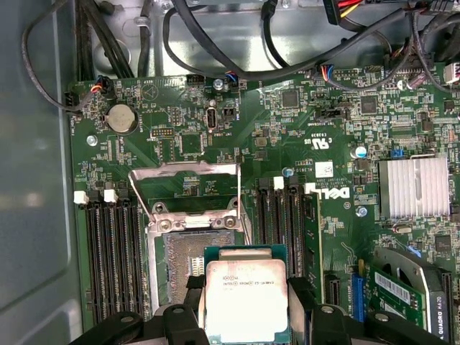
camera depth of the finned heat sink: 199 millimetres
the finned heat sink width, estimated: 44 millimetres
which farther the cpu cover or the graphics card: The cpu cover
